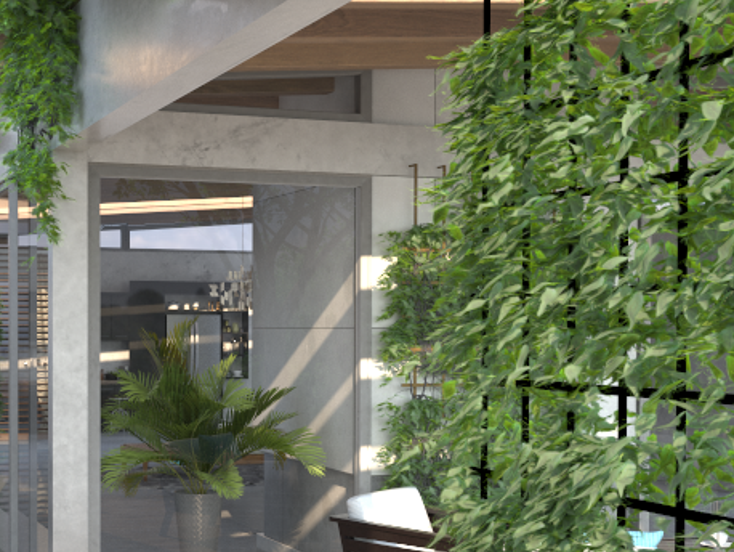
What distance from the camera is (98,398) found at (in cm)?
831

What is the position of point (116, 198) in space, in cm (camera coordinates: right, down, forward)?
(-149, -46, 844)

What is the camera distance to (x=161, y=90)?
6.20m

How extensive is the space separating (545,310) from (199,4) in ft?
9.11

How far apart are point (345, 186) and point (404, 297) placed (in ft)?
2.61

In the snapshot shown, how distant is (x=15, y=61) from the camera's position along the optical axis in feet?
27.3

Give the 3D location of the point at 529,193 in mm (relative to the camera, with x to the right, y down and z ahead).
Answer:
(366, -184, 3244)

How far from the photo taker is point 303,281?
889 centimetres

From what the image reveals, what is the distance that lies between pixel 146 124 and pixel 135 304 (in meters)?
1.07

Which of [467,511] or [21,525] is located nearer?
[467,511]

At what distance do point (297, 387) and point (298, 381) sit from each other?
4 cm

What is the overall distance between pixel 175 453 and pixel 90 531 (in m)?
0.69

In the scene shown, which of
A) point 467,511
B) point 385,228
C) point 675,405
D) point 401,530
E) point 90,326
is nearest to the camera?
point 675,405

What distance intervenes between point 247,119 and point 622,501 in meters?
6.12

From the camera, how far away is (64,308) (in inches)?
324

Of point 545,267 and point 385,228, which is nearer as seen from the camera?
point 545,267

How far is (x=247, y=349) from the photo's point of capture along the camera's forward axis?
873 centimetres

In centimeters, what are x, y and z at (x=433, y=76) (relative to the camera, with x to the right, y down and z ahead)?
(42, -128, 926)

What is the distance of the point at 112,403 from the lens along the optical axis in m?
8.39

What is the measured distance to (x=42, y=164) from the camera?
7.84 meters

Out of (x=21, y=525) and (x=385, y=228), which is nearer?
(x=385, y=228)

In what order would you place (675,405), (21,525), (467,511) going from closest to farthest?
1. (675,405)
2. (467,511)
3. (21,525)

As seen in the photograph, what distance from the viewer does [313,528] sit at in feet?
29.1
